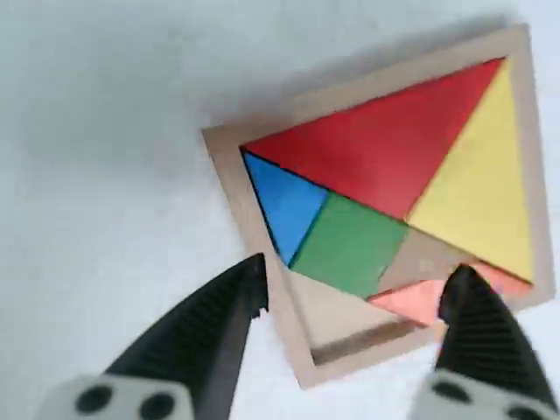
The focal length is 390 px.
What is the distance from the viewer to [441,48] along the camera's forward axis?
13.9 cm

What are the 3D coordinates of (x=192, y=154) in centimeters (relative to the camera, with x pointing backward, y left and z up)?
(-14.0, 3.4, 2.0)

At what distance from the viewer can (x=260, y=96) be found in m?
0.136

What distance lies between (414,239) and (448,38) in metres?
0.072

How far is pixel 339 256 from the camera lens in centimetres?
14.8

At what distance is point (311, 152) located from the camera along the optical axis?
0.443 feet

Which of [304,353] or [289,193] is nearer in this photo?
[289,193]

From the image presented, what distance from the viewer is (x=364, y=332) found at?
16.9cm

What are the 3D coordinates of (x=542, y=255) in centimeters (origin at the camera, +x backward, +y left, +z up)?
(-16.2, -10.4, -1.9)

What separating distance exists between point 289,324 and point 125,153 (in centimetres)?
8.9

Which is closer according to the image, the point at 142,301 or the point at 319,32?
the point at 319,32

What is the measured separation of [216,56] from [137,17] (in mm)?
26

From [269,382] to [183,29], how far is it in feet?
0.479

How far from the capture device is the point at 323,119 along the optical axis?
0.132 metres

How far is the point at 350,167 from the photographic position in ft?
0.453

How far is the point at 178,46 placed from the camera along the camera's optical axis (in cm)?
12.8

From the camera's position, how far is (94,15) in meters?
0.122

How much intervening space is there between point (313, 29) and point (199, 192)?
6.9 centimetres

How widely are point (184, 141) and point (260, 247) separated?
4.7cm

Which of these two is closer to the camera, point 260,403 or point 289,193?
point 289,193

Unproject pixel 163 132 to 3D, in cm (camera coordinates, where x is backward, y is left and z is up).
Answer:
(-13.6, 4.3, 2.7)
